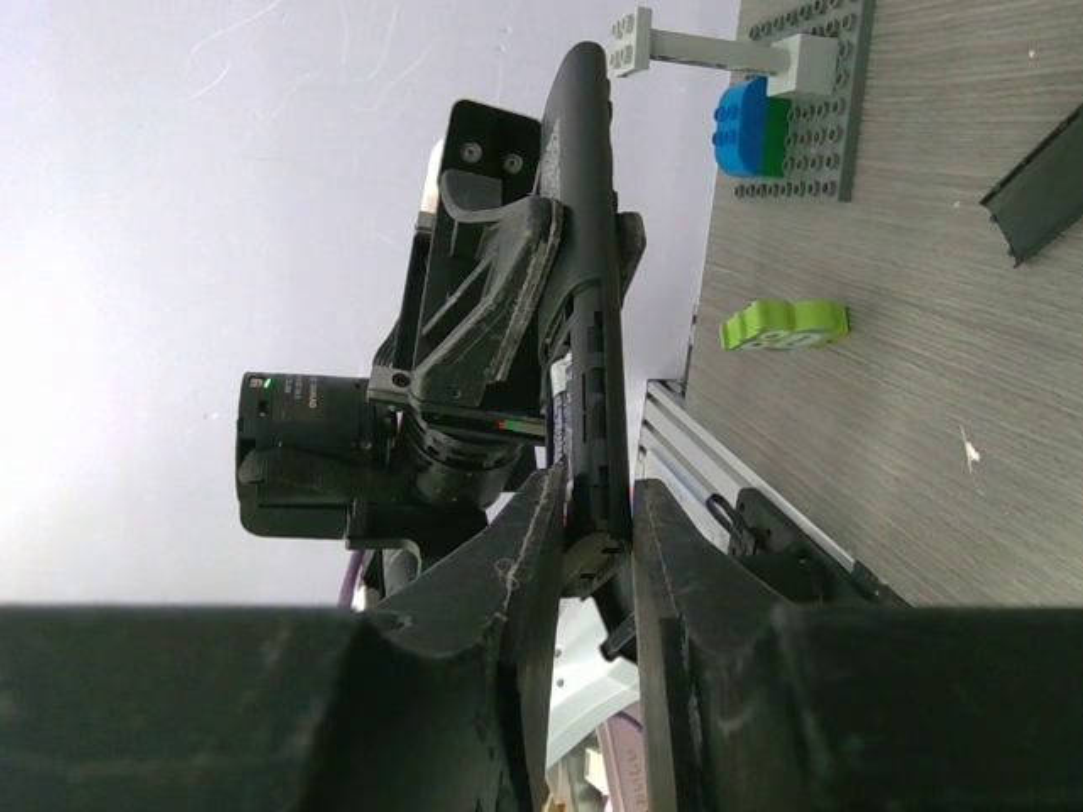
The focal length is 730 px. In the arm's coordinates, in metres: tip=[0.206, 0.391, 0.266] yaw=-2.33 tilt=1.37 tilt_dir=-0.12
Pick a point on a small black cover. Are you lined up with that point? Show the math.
Small black cover: pixel (1078, 164)
Going straight down, the gripper lands: right of the image
Gap right in the image ≈ -0.080 m
Gap up in the image ≈ 0.123 m
Image right, in the arm's axes = (cos(yaw), sin(yaw)) = (cos(-2.33), sin(-2.33)) = (-0.688, -0.725)
Image up, in the arm's axes = (-sin(yaw), cos(yaw)) = (0.725, -0.688)
Move = gap right * image right + gap up * image up = -0.080 * (-0.688, -0.725) + 0.123 * (0.725, -0.688) = (0.144, -0.027) m
Target = tip + move = (0.206, 0.391) + (0.144, -0.027) = (0.350, 0.364) m
Length of the move = sqrt(0.144^2 + (-0.027)^2) = 0.147 m
Lined up (within 0.02 m)? 0.147 >= 0.02, so no
